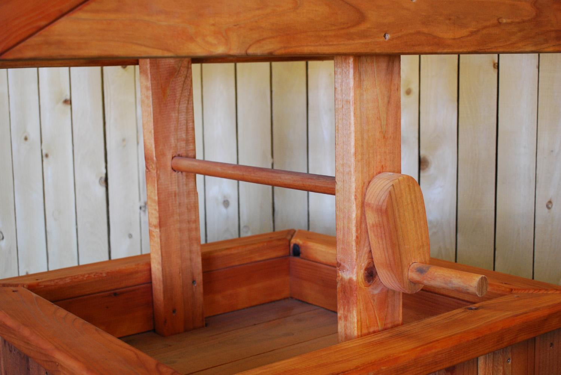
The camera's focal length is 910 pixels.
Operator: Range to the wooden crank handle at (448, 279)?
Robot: approximately 1.17 metres
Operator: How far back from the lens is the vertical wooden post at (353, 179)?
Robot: approximately 1.22 metres
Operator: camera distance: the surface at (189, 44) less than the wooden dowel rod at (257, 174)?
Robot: yep
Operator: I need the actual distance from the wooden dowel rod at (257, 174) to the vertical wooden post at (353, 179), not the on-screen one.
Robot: approximately 0.27 metres
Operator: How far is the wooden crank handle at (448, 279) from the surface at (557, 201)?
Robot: approximately 1.10 metres
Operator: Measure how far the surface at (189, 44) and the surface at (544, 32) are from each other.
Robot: approximately 0.56 metres
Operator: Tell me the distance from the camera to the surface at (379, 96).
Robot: approximately 1.24 metres
